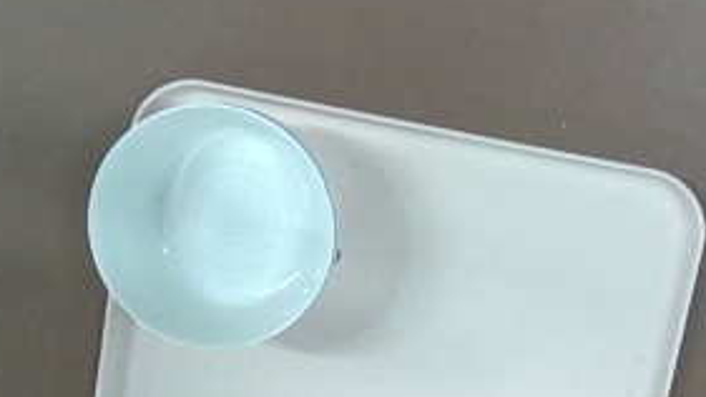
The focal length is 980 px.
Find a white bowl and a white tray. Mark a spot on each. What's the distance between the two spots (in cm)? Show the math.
White bowl: at (209, 202), depth ≈ 50.7 cm
White tray: at (471, 385), depth ≈ 53.6 cm
Gap in the image plane ≈ 16.8 cm
Depth gap = 53.6 − 50.7 = 2.9 cm
Total distance = √(gap in the image plane² + depth gap²) = √(16.8² + 2.9²) = 17.0 cm
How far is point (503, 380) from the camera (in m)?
0.536
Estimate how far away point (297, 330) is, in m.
0.533
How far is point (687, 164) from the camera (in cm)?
51.7
